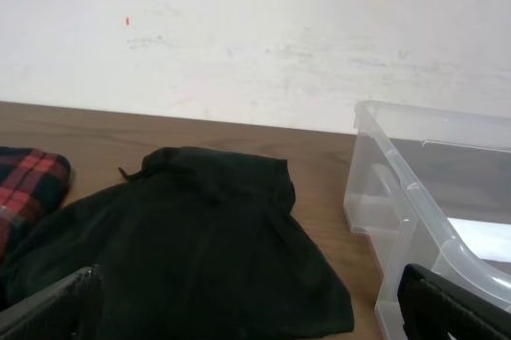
By my estimate, the plaid cloth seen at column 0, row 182 is 12.5 inches from the camera.
Counting only the direction the gripper points, the black garment seen at column 219, row 276 is ahead of the jaw tips by 4.7 inches.
The TCP must translate sideways to align with the plaid cloth, by 10.0 inches left.
Aligning the TCP with the black garment seen at column 219, row 276 requires a shift to the left.
